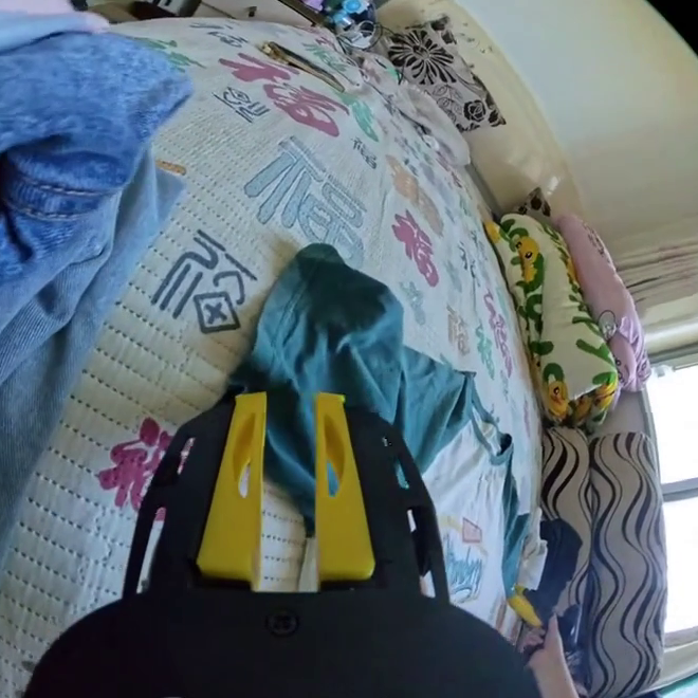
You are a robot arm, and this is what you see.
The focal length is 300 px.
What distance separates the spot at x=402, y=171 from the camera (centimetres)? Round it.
60 centimetres
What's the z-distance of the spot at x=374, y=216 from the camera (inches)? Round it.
16 inches
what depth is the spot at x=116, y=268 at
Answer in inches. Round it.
5 inches
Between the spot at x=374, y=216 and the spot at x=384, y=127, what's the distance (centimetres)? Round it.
48 centimetres
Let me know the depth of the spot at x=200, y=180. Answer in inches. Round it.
8 inches
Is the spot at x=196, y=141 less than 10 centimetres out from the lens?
No
